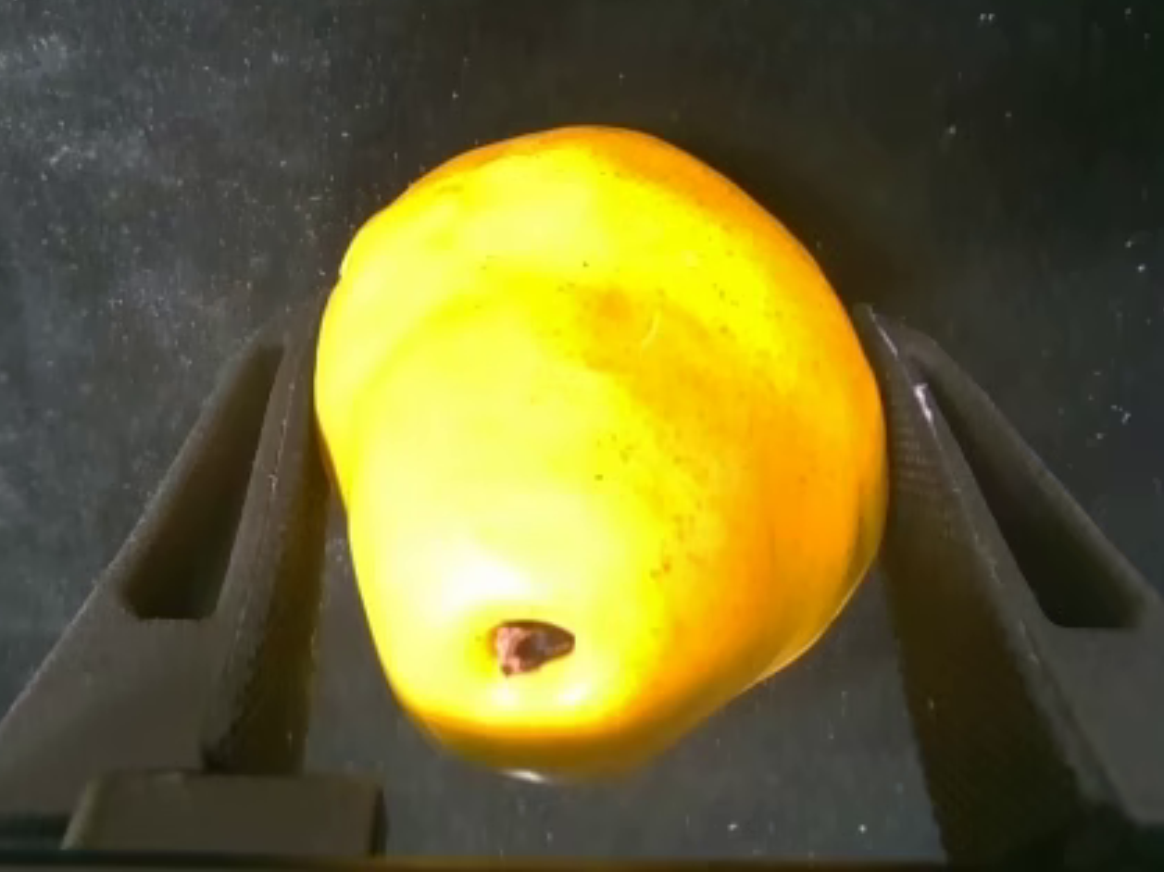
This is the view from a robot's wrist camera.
what depth is the yellow fruit seen at column 601, row 412 at
No need to be exact. Answer: 8cm
Grasp planning: width of the yellow fruit seen at column 601, row 412? No need to be exact. Answer: 6cm
